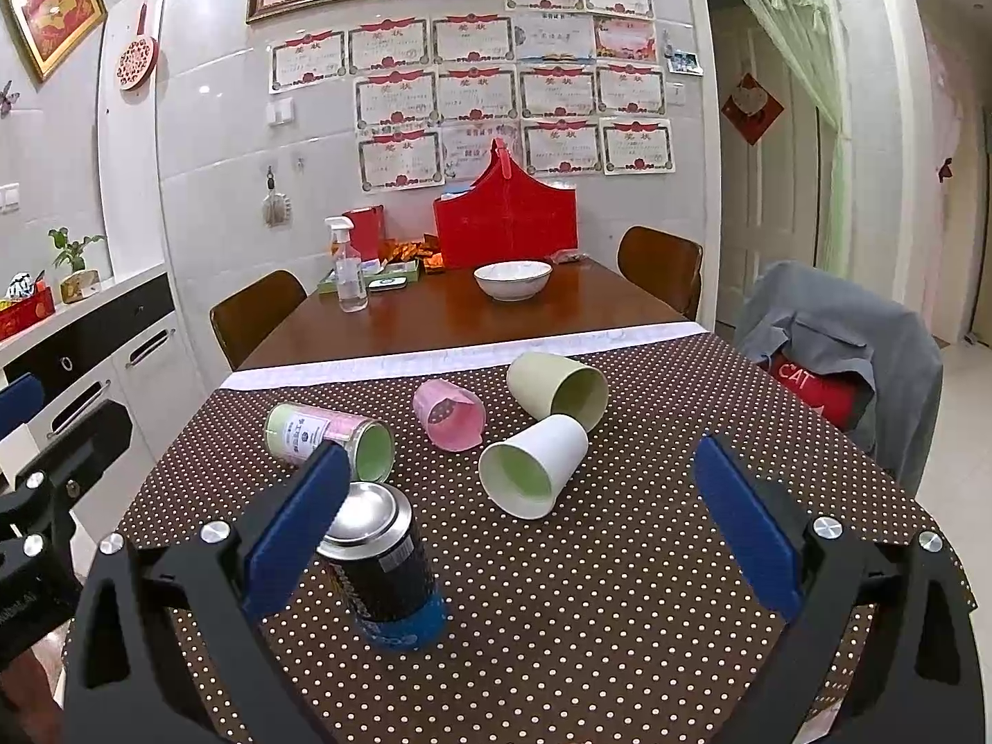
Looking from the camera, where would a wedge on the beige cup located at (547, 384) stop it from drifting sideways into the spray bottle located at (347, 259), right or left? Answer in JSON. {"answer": "left"}
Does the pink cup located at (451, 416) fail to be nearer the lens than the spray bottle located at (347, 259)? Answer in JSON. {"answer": "no"}
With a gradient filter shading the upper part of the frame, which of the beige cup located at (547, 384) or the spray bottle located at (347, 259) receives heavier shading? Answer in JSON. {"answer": "the spray bottle"}
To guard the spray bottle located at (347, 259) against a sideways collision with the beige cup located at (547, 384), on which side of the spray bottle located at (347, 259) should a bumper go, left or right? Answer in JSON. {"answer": "right"}
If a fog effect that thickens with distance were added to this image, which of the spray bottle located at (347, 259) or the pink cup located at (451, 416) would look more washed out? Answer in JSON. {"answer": "the spray bottle"}
